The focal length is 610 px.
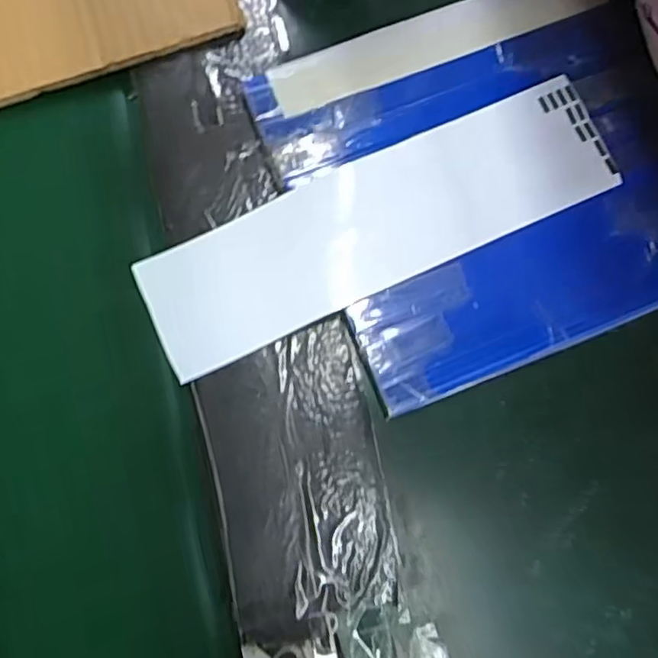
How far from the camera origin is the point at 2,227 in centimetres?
62.4

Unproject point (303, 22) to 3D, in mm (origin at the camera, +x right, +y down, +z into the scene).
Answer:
(-14, -167, 334)

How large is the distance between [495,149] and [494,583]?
211mm

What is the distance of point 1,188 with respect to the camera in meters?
0.620

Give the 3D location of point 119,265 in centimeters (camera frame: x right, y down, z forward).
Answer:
(-23.1, -7.0, 67.5)

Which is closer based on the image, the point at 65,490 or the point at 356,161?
the point at 356,161

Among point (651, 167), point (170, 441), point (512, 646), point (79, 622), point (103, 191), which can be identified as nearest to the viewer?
point (512, 646)

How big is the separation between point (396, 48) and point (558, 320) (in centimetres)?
16.7

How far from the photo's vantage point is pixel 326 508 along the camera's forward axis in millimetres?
283

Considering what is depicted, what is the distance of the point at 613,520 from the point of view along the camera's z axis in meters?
0.287

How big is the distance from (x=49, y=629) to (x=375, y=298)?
359mm

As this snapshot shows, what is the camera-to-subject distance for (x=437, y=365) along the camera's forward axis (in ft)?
0.953

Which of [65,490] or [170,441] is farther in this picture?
[170,441]

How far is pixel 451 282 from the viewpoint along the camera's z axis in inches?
11.75

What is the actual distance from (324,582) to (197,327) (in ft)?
0.436

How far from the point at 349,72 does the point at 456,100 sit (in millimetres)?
58

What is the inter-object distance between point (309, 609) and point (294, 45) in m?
0.282

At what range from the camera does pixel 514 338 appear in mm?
296

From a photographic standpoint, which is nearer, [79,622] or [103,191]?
[79,622]

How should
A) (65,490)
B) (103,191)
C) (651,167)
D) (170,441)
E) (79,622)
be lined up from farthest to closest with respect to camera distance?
(103,191)
(170,441)
(65,490)
(79,622)
(651,167)

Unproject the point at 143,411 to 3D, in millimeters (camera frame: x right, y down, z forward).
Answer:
(-188, 84, 620)

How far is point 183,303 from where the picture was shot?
0.301 meters

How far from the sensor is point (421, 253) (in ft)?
0.982
